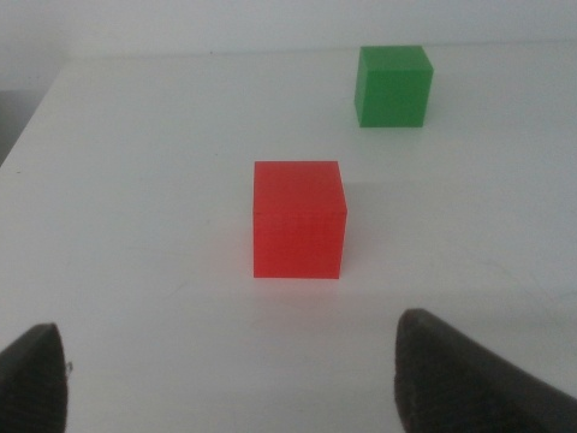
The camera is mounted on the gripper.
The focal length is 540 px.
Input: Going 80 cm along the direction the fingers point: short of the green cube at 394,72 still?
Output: Nope
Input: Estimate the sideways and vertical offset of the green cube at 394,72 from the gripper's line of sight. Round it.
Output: Right: 13 cm and up: 2 cm
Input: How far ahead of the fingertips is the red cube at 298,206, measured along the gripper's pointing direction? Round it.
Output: 17 cm
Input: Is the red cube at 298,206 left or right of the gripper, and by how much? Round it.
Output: Right: 4 cm
